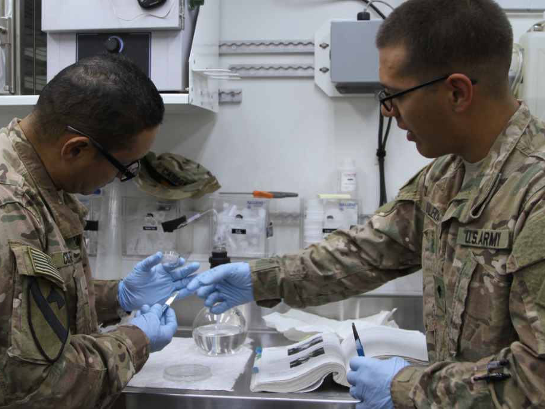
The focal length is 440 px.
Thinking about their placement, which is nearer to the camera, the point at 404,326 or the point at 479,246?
the point at 479,246

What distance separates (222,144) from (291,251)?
0.58m

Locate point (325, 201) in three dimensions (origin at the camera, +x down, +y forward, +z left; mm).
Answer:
(-13, 1870, -226)

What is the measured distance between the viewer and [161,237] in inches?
77.1

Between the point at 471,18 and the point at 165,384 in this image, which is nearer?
the point at 471,18

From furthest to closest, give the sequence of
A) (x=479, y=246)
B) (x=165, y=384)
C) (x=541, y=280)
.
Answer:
(x=165, y=384)
(x=479, y=246)
(x=541, y=280)

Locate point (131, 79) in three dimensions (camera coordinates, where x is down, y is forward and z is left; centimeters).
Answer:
(-26, 91, 29)

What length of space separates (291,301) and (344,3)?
4.35 ft

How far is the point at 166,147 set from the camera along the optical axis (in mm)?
2021

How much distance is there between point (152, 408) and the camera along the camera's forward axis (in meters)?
1.14

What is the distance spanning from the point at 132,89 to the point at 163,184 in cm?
101

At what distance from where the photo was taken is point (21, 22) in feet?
5.27

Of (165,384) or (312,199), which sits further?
(312,199)

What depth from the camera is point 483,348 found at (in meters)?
0.86

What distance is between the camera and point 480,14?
2.80 ft

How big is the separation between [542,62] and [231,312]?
4.78 feet

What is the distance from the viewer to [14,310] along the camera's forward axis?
75cm

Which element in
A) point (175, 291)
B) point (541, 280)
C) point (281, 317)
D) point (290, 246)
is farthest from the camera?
point (290, 246)

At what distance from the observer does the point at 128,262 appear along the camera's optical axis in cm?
196

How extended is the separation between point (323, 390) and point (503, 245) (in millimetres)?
621

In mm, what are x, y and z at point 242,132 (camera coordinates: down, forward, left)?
(-331, 1997, 139)

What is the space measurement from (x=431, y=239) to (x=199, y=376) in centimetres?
73

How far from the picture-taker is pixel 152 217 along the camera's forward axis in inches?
77.0
